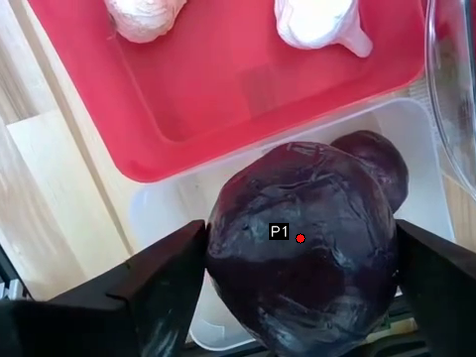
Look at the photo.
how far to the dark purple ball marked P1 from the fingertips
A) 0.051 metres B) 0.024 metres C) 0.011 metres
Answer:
B) 0.024 metres
